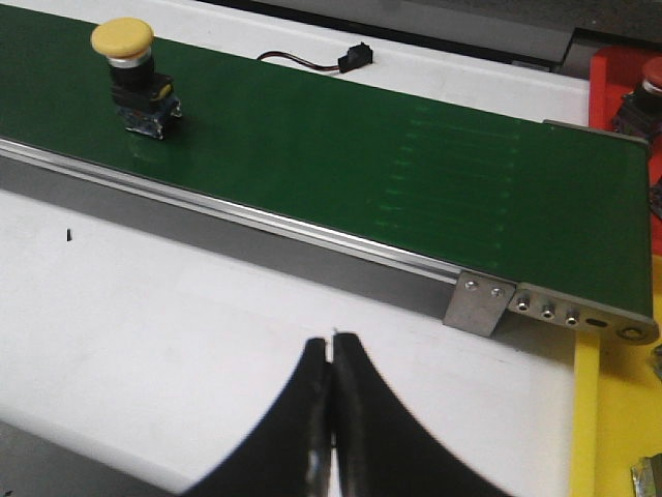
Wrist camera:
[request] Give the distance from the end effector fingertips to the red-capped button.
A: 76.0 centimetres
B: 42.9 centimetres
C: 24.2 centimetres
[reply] B
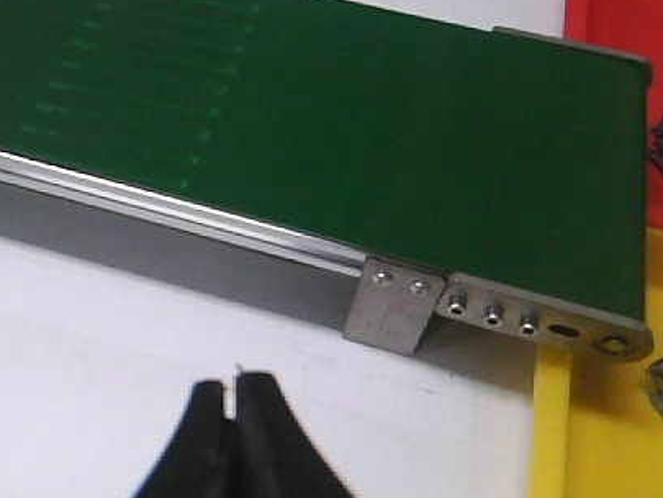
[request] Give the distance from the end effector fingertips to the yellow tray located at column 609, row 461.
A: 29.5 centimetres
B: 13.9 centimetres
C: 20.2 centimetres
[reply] A
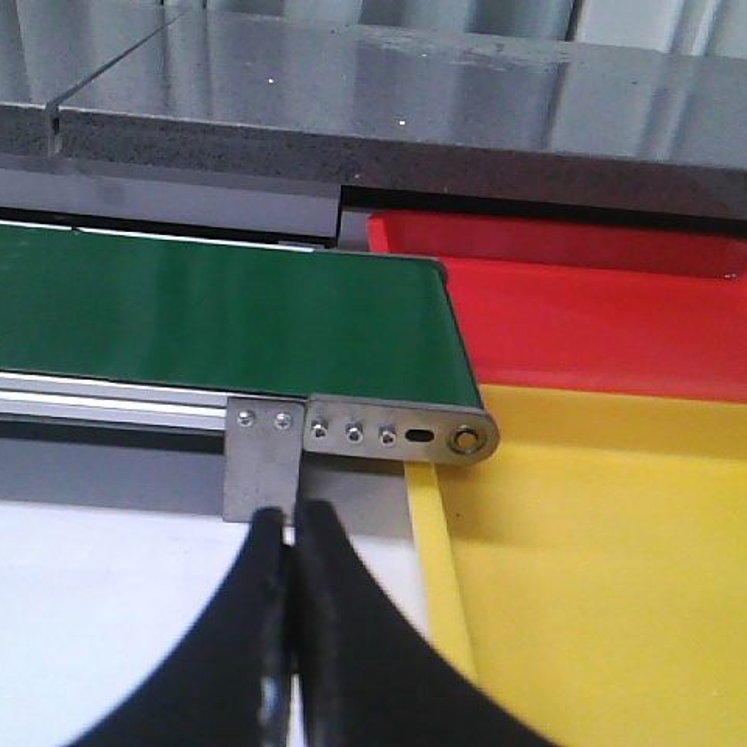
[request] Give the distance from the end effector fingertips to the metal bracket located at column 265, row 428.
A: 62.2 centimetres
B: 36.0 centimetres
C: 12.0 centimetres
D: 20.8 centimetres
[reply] D
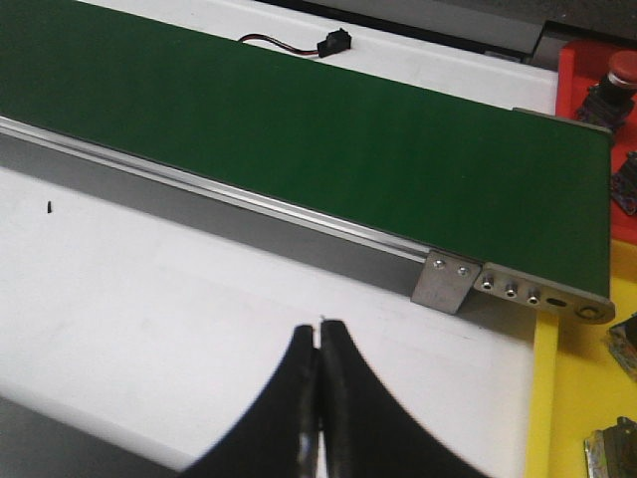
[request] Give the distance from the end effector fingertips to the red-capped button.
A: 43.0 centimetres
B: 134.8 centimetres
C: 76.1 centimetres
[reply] A
